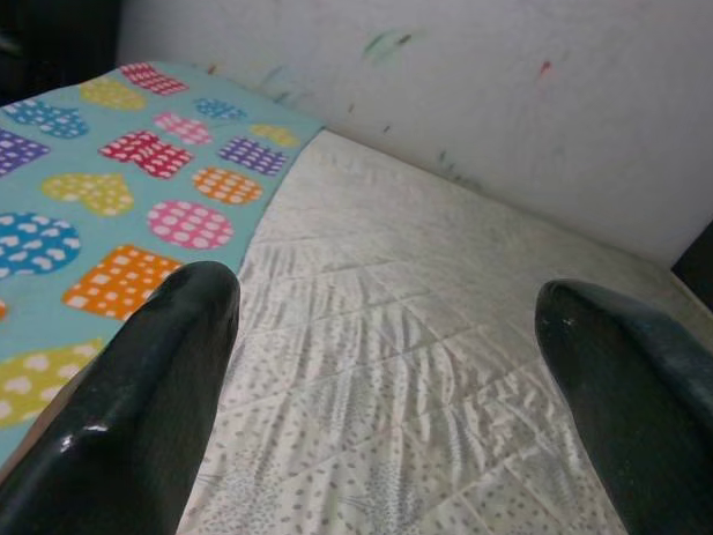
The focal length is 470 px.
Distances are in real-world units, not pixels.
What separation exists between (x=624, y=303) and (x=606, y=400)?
0.02 meters

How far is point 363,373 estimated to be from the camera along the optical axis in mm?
606

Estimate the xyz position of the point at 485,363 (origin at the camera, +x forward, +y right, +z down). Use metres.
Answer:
(0.721, 0.199, 0.147)

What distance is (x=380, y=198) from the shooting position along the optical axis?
1.07 meters

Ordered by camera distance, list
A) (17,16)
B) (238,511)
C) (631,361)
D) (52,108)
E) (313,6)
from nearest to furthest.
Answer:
(631,361)
(238,511)
(52,108)
(17,16)
(313,6)

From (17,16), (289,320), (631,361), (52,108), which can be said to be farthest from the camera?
(17,16)

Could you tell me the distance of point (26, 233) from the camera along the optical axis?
58.7 cm

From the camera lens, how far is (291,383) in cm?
55.2

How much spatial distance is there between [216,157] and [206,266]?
0.89 metres

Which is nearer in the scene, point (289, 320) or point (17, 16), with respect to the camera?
point (289, 320)

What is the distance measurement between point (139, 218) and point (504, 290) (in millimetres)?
671

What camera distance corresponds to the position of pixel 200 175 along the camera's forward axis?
33.41 inches

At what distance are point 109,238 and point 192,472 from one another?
63.8cm

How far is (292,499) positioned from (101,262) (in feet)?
1.24

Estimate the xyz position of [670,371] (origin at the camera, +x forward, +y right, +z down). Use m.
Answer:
(0.064, 0.043, 0.014)

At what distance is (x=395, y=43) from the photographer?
123.5 centimetres

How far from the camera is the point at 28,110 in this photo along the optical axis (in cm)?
79.9

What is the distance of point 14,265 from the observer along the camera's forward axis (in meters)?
0.54

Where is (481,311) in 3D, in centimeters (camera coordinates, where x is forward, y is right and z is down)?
(84.1, 22.3, 7.9)

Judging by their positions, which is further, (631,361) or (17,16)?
(17,16)

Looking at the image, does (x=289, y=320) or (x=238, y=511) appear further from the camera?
(x=289, y=320)

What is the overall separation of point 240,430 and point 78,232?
357mm

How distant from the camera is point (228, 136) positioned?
100.5cm
